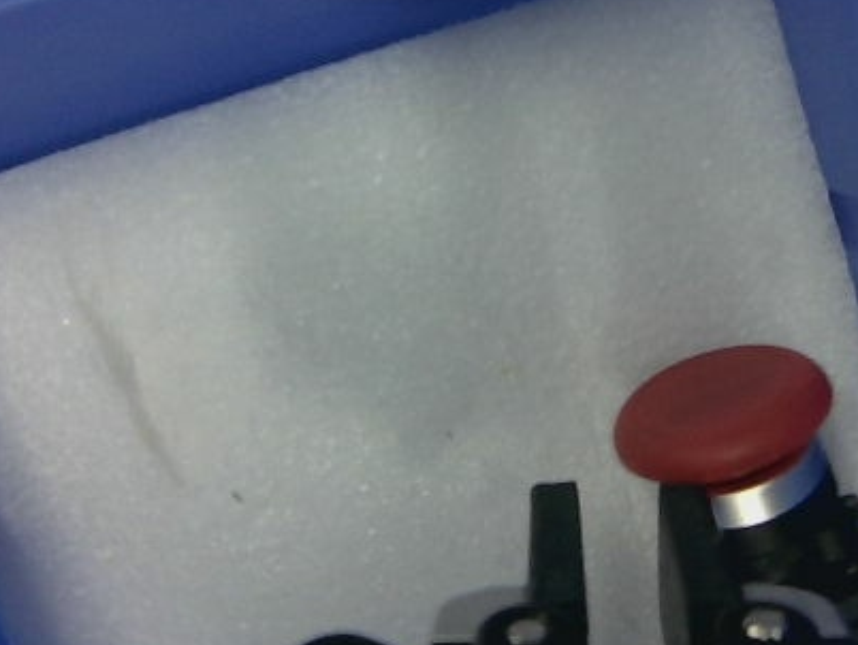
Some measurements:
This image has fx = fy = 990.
If the hand keeps moving straight where it points, how far until the fingertips are level with the foam located at (240, 366)?
A. 0.050m
B. 0.024m

B.

lateral delta fingertips to the foam located at (240, 366)
A. 0.068m right
B. 0.068m left

B.

